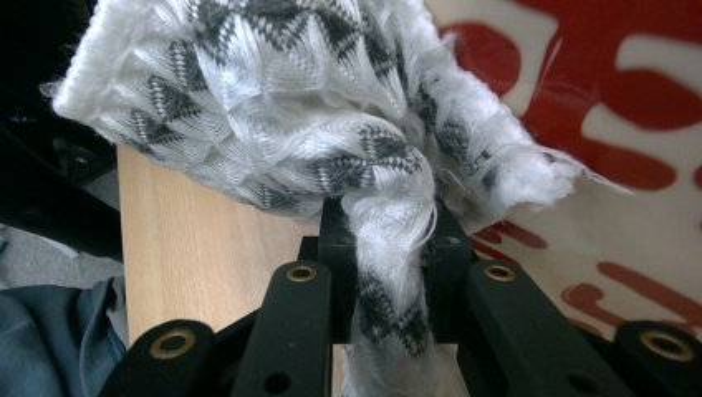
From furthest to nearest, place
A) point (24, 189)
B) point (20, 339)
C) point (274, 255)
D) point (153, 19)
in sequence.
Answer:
point (24, 189), point (20, 339), point (274, 255), point (153, 19)

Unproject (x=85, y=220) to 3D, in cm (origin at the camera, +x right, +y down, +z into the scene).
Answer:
(-23.7, 2.0, 32.0)

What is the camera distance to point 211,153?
0.290ft

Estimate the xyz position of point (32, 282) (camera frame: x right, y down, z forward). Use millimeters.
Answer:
(-968, 255, 1088)

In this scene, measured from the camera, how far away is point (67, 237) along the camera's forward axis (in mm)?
317

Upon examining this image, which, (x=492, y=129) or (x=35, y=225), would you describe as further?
(x=35, y=225)

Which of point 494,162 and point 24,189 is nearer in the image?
point 494,162

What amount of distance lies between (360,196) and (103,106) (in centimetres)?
6.2

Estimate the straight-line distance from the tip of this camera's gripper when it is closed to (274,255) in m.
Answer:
0.090

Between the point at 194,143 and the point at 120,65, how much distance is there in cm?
2.2

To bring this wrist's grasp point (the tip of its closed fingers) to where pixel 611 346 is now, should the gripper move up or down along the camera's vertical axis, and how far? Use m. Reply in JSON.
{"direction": "down", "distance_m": 0.018}

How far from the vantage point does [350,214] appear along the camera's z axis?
0.280 ft

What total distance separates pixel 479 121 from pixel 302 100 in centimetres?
4.3

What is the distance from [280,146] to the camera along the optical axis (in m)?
0.081

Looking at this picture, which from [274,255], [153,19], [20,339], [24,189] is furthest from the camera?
[24,189]

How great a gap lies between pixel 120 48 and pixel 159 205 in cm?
16.5

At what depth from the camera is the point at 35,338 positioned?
0.698ft

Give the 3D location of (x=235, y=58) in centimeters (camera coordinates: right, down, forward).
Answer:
(-2.3, -2.8, 7.1)

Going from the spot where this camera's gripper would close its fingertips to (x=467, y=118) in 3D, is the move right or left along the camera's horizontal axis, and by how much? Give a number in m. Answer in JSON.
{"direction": "right", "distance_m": 0.020}

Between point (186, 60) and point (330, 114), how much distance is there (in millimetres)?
33

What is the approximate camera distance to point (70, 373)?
20.4cm

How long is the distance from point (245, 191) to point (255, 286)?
0.101m

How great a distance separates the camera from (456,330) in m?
0.080

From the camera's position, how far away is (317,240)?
0.093 m

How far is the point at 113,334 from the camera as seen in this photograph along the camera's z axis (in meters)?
0.220

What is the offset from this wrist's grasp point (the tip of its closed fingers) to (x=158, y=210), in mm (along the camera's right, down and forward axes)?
(-126, 1, 107)

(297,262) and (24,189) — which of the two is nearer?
(297,262)
